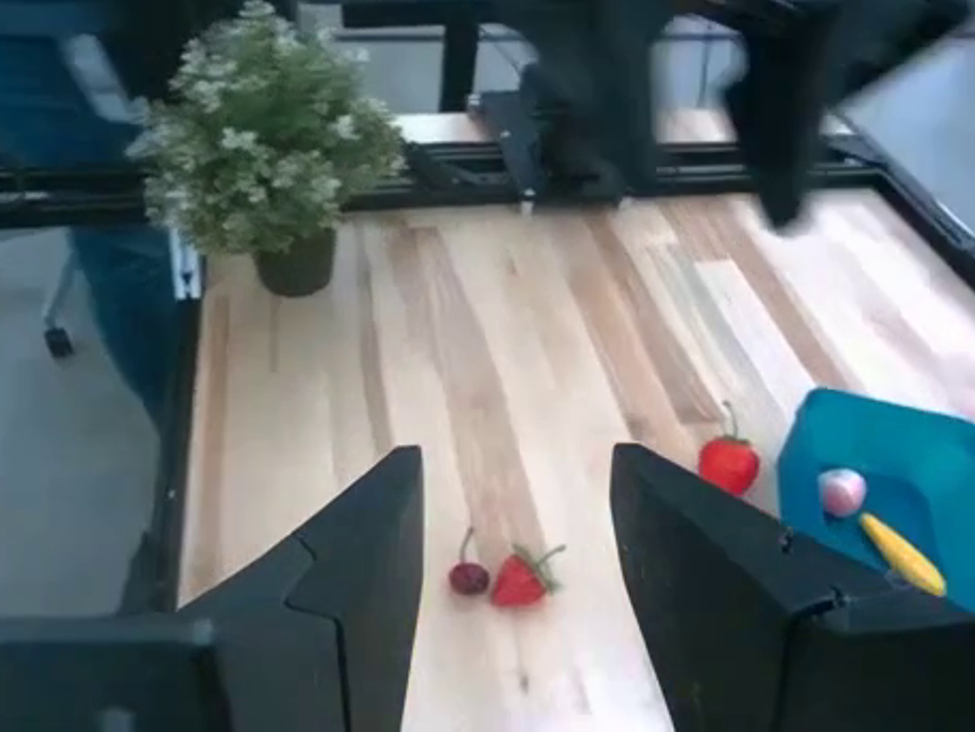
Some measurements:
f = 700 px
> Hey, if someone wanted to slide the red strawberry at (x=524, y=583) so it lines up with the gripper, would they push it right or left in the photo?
Left
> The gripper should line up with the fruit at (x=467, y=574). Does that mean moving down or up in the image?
Down
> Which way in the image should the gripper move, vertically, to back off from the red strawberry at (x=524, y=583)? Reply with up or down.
Up
